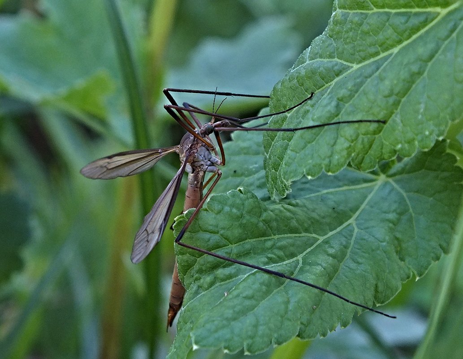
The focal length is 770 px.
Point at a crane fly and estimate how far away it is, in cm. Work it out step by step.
Pixel: (196, 169)
Edge pixels: (170, 325), (196, 91)
Apparent size = sqrt((196 - 170)^2 + (325 - 91)^2) = 235 px
Physical size ≈ 2.8 cm
Depth = focal length * physical size / apparent size = 770 * 2.8 / 235 = 9.2 cm
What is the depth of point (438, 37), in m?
0.069
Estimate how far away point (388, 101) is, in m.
0.069
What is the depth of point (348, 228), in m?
0.077
